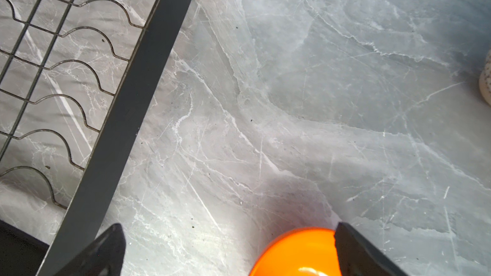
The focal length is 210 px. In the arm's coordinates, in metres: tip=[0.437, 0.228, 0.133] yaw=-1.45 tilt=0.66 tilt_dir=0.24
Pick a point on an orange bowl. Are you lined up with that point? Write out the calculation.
Orange bowl: pixel (301, 270)
Spot straight below the gripper: (238, 191)
Offset right in the picture ~ 0.054 m
Offset up in the picture ~ -0.056 m
Picture right, in the arm's axes = (cos(yaw), sin(yaw)) = (cos(-1.45), sin(-1.45)) = (0.121, -0.993)
Picture up, in the arm's axes = (-sin(yaw), cos(yaw)) = (0.993, 0.121)
Move = offset right * picture right + offset up * picture up = 0.054 * (0.121, -0.993) + (-0.056) * (0.993, 0.121) = (-0.049, -0.060) m
Target = tip + move = (0.437, 0.228) + (-0.049, -0.060) = (0.388, 0.168) m
Distance to move = sqrt((-0.049)**2 + (-0.060)**2) = 0.077 m
Lined up (within 0.02 m)? 0.077 >= 0.02, so no
